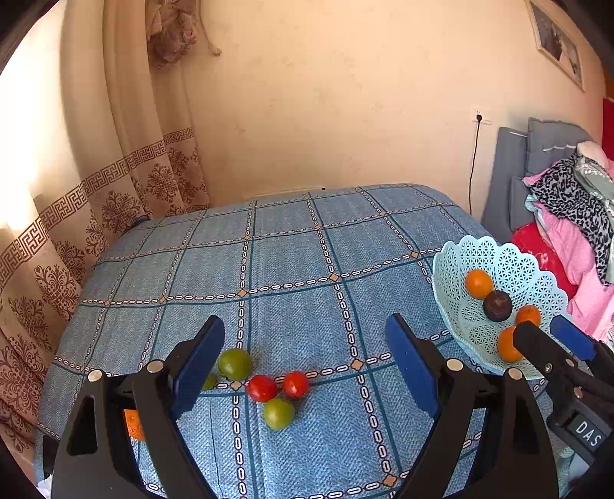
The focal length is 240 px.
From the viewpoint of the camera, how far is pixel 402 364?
0.09 metres

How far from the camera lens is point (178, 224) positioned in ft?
1.58

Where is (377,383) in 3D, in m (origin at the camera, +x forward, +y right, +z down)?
(0.198, 0.072, 0.127)

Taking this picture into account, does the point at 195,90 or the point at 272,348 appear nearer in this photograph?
the point at 272,348

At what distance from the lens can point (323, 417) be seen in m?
0.18

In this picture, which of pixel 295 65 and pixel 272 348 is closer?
pixel 272 348

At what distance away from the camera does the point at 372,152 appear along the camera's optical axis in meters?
1.05

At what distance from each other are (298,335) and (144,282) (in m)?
0.27

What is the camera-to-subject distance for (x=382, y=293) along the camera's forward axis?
0.28 metres

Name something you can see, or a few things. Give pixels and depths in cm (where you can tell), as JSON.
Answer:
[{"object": "light blue lattice basket", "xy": [453, 269], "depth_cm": 26.2}, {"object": "patterned curtain", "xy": [77, 215]}, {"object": "orange", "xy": [132, 424]}, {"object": "table", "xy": [288, 261], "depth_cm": 34.7}]

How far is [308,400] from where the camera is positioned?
193 millimetres

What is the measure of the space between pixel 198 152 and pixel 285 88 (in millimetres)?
508

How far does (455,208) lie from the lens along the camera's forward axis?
1.374 ft

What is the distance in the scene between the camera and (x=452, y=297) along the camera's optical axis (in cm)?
24.7

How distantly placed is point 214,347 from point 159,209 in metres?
0.79

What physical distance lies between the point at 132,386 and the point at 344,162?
3.808ft

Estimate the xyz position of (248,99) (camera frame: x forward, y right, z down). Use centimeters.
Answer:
(86.4, -24.8, -68.3)

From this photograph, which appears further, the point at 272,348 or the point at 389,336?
the point at 272,348
